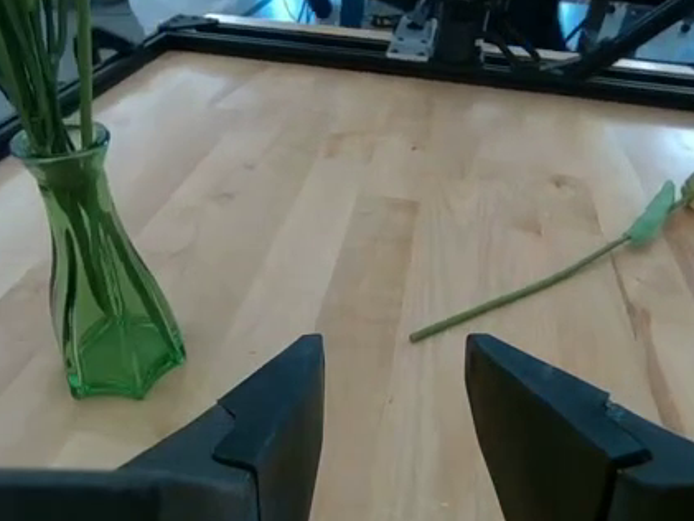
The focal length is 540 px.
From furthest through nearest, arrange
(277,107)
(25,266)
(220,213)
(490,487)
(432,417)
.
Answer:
(277,107) > (220,213) > (25,266) > (432,417) > (490,487)

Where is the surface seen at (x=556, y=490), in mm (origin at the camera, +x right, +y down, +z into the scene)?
(28, 30, 69)

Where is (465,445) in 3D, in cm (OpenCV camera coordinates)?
(5.6, 8.8, 25.1)

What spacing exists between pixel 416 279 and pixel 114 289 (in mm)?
185

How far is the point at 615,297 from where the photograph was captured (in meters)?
0.348

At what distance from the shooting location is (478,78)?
64.2 centimetres

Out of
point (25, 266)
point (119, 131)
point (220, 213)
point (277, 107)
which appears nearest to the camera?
point (25, 266)

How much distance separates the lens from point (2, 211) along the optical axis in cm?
38.6

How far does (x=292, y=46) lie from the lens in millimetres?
671

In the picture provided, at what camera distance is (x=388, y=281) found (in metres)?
0.347

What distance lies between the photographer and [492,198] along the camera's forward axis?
1.442 feet

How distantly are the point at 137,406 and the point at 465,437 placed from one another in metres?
0.161

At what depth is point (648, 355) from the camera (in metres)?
0.306

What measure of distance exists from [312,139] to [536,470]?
46.1 cm

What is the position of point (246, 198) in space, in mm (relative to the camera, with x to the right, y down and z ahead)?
(-79, -48, 418)

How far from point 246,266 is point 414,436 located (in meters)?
0.161

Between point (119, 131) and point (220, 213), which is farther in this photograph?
point (119, 131)

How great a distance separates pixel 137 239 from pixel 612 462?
0.358 metres

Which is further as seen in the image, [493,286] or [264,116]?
[264,116]

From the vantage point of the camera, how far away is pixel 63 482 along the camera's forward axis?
0.035 metres

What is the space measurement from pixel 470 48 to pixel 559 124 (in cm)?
14.9

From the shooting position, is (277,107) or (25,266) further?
(277,107)

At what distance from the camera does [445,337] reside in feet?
1.013
